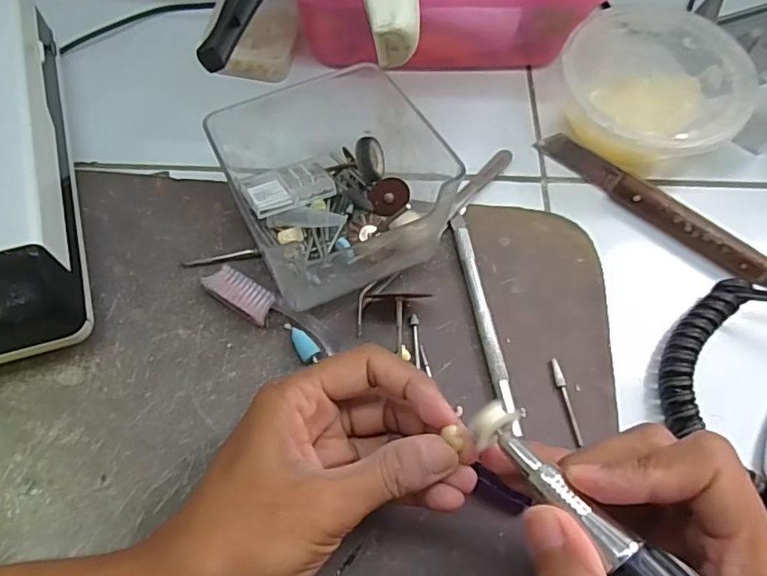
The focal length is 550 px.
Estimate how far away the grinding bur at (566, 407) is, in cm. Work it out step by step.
Edge pixels: (553, 358), (579, 448)
Physical size ≈ 4.6 cm
Size in the image = √((579 - 553)² + (448 - 358)²) = 94 px
Distance from the camera = focal length · physical size / size in the image = 550 · 4.6 / 94 = 26.9 cm
